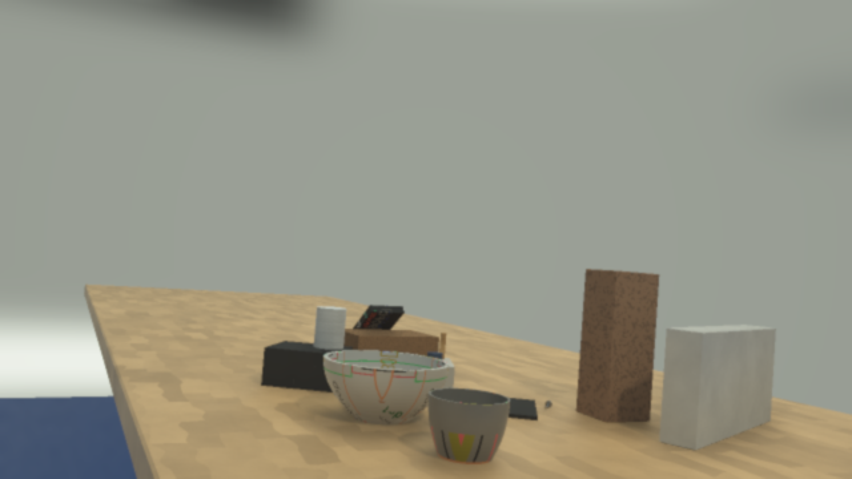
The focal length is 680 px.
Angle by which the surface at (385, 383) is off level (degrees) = 75
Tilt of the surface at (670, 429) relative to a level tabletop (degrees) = 90
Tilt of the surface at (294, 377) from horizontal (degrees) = 90
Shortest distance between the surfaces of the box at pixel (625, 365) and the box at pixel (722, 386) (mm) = 41
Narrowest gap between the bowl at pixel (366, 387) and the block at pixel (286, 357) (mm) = 53
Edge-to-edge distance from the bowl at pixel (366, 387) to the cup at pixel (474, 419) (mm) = 35
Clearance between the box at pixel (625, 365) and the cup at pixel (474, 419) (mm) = 174
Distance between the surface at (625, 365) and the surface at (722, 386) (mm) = 85
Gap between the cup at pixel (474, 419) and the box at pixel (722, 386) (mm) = 159
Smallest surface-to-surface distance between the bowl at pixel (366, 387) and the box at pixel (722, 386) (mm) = 177
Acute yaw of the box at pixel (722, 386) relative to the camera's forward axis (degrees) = 42
